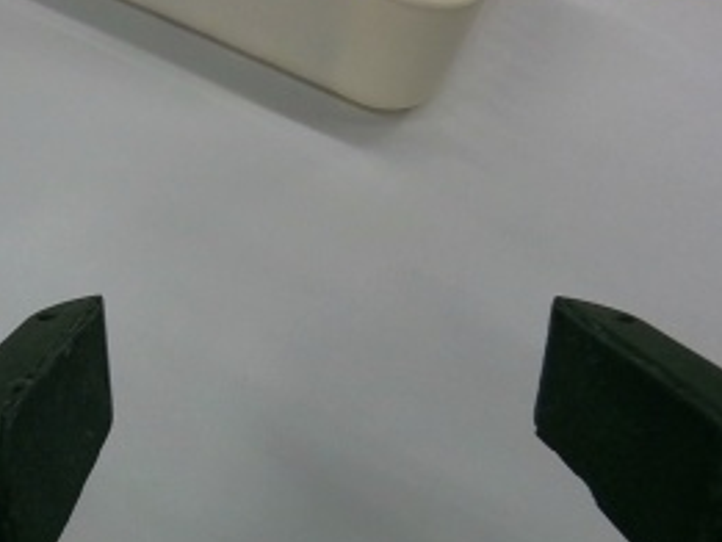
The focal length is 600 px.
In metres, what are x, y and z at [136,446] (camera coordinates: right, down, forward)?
(-0.053, 0.042, 0.135)

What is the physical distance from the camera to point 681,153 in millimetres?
246

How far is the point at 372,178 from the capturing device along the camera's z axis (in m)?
0.202

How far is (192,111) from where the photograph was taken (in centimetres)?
20.1

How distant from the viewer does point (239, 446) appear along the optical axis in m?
0.141

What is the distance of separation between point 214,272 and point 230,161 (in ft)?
0.143

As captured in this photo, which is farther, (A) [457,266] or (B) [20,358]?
(A) [457,266]

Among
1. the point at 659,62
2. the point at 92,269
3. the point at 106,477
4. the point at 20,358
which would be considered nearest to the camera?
the point at 20,358

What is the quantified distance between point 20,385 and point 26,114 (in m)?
0.152

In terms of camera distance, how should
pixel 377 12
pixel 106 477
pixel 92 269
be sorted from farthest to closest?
pixel 377 12 > pixel 92 269 > pixel 106 477

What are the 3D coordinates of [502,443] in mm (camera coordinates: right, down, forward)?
(35, 44, 159)

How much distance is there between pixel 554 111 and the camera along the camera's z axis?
0.244 metres

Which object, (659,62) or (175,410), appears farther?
(659,62)

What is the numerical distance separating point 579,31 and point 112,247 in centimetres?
22.3

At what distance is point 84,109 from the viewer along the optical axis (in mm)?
191

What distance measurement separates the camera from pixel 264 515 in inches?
5.27

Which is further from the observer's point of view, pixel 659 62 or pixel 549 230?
pixel 659 62

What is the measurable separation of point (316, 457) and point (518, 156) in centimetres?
13.4

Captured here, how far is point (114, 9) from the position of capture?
22.2 cm

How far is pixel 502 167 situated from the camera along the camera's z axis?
0.719ft

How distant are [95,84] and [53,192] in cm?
5.0

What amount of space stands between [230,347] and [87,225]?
5.7cm

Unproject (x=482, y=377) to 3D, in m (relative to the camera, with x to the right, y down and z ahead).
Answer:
(0.032, 0.029, 0.169)
